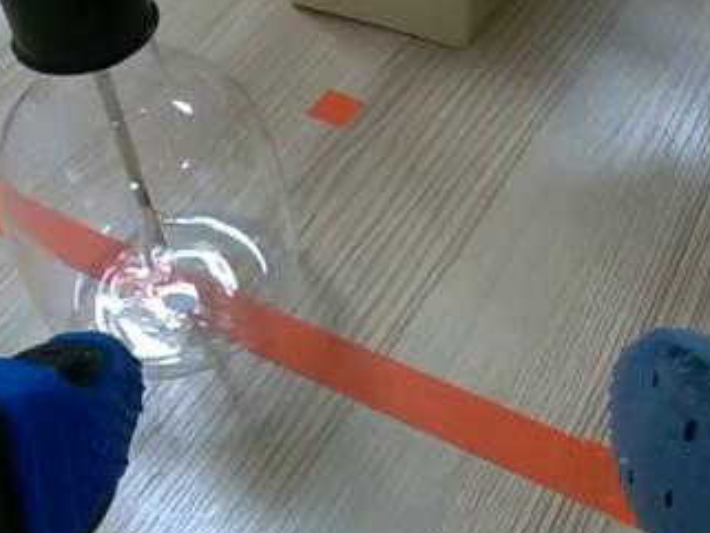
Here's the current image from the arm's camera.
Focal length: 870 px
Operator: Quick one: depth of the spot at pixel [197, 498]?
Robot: Its depth is about 10.6 inches.
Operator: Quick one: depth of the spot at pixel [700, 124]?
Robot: Its depth is about 14.0 inches.
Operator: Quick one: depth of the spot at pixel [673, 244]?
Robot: Its depth is about 12.5 inches.
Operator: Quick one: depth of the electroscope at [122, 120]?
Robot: Its depth is about 9.4 inches.
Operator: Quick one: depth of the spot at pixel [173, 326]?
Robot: Its depth is about 11.8 inches.
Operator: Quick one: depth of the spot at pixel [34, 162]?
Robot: Its depth is about 9.8 inches.
